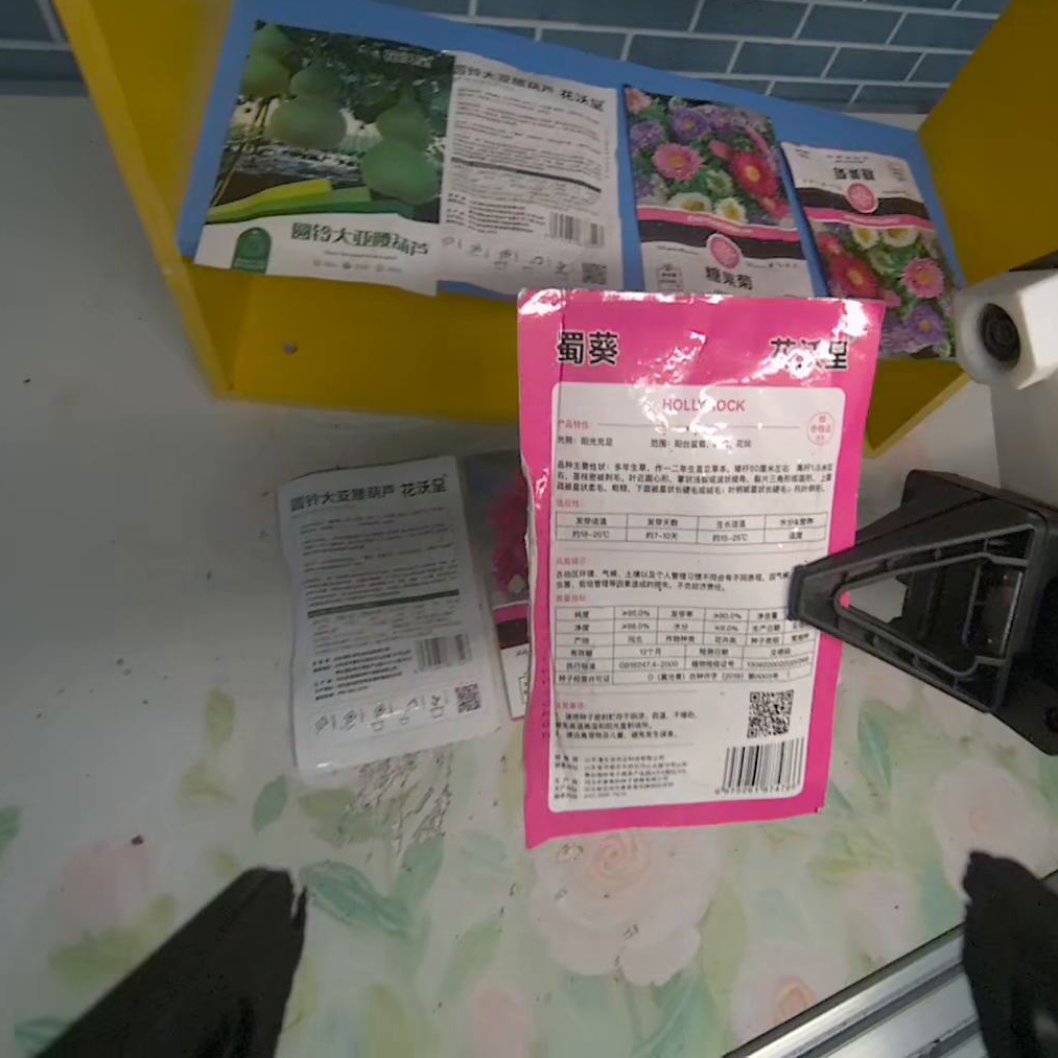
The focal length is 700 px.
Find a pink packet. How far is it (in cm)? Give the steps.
Position in the image: (687, 402)
Edges: (699, 295), (699, 824)
Size in pixels = 824 - 295 = 529 px
True size ≈ 17.0 cm
Depth = focal length × true size / size in pixels = 700 × 17.0 / 529 = 22.5 cm
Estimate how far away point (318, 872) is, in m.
0.377
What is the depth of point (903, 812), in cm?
48.3
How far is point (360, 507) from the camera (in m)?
0.459
